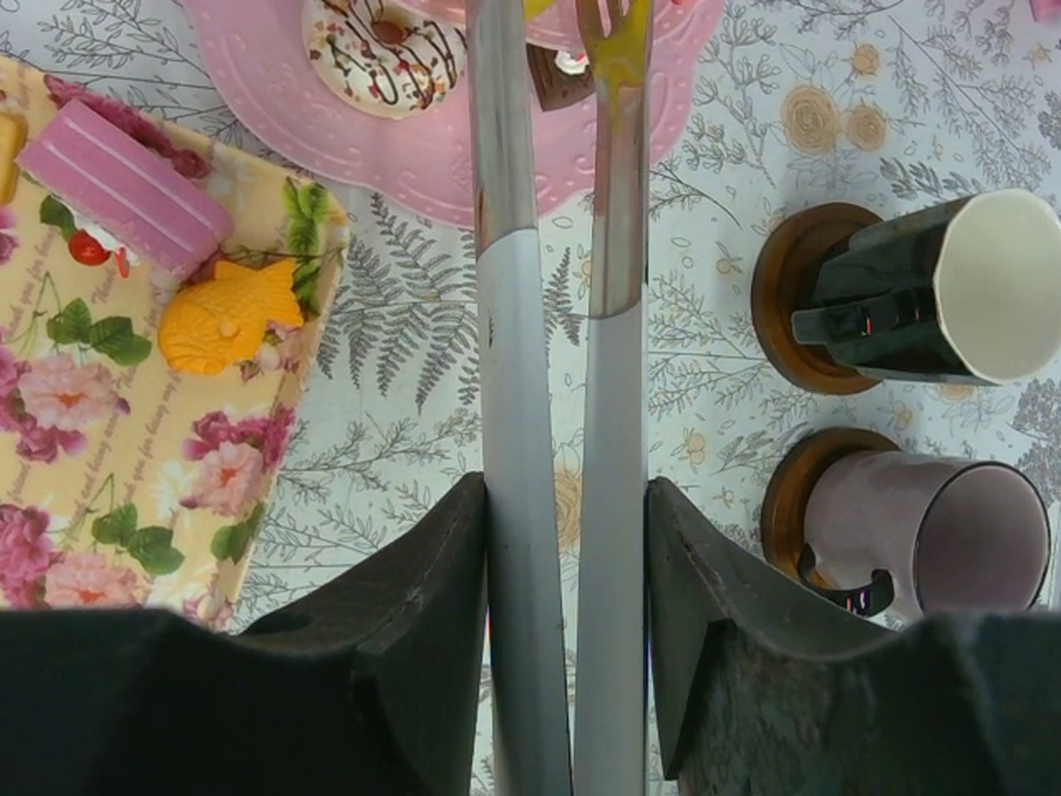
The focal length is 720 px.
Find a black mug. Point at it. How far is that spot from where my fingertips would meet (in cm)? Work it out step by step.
Where the fingertips would meet: pixel (568, 494), depth: about 14.9 cm
Black mug: pixel (944, 302), depth: about 29.1 cm
Ahead = object depth - fingertip depth = 29.1 - 14.9 = 14.2 cm
Right of the fingertips: about 15.3 cm
Down from the fingertips: about -6.1 cm
Total distance = sqrt(ahead^2 + right^2 + down^2) = sqrt(14.2^2 + 15.3^2 + (-6.1)^2) = 21.7 cm
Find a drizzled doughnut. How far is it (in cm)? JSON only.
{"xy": [387, 57], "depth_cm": 29.0}
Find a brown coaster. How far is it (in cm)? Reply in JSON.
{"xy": [811, 232], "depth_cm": 39.6}
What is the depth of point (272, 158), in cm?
31.1
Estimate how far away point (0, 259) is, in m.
0.275
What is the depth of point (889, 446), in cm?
42.0
